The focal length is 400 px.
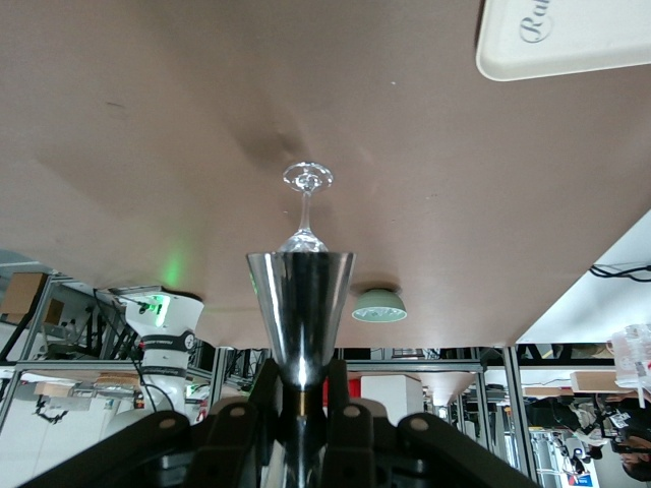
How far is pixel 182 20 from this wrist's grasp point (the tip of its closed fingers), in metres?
0.34

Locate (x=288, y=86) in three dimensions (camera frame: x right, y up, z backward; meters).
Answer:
(-0.042, 0.168, -0.409)

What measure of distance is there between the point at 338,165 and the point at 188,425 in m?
0.45

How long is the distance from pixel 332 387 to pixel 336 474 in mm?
52

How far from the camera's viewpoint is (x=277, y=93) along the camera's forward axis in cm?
41.8

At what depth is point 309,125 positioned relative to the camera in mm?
460

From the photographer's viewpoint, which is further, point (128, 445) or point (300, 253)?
point (300, 253)

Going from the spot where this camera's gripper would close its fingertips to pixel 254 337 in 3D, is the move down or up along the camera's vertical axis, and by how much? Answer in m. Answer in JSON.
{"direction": "down", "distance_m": 0.270}

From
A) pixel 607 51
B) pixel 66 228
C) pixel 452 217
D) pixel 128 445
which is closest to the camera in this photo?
pixel 128 445

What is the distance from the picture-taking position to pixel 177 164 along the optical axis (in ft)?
1.75

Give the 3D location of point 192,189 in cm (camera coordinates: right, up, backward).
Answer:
(-20.4, 8.9, -59.1)

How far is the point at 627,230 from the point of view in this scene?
665 mm

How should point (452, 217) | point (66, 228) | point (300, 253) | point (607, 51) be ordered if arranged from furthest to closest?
point (66, 228), point (452, 217), point (607, 51), point (300, 253)

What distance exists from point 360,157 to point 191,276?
579 mm

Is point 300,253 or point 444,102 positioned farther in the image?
point 444,102

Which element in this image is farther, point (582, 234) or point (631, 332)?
point (631, 332)

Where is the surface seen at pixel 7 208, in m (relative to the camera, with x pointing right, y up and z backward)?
(-0.538, 0.066, -0.656)

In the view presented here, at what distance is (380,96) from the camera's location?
0.42 meters

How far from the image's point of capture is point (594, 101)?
0.41 m

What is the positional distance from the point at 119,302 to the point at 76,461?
1.10 metres

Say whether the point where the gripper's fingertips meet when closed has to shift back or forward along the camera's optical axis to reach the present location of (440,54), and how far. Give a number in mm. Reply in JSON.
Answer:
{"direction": "forward", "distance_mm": 205}

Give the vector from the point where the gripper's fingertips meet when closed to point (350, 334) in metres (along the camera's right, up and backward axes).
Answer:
(0.089, -0.249, -1.254)

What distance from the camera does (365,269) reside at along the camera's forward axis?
2.819 feet

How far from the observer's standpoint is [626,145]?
475 millimetres

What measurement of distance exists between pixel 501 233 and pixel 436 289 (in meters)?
0.30

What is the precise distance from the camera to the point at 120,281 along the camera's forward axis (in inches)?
38.03

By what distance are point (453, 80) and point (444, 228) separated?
0.32 metres
